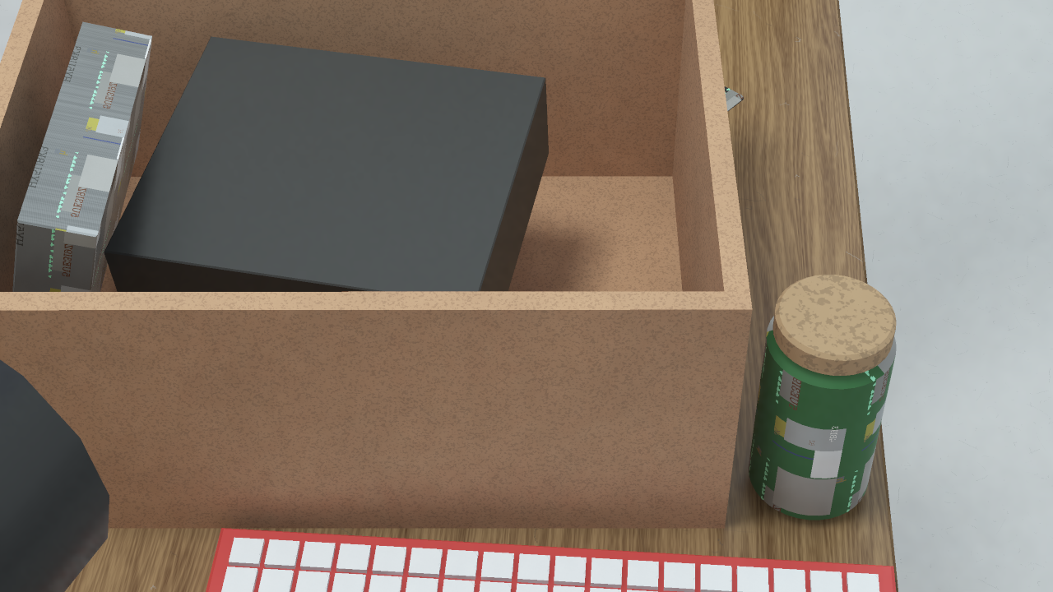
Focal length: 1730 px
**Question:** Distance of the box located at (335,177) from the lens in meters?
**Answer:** ~0.94 m

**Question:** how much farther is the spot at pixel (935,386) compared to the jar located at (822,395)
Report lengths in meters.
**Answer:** ~1.29 m

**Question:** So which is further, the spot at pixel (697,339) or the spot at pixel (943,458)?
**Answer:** the spot at pixel (943,458)

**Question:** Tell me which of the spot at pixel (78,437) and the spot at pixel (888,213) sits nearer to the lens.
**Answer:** the spot at pixel (78,437)

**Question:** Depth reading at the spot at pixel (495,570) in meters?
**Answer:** ~0.90 m

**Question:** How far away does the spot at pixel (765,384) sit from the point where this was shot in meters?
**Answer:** ~0.90 m

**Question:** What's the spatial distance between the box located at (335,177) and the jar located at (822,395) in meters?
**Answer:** ~0.29 m

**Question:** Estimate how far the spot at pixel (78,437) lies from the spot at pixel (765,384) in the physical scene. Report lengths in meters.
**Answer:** ~0.51 m

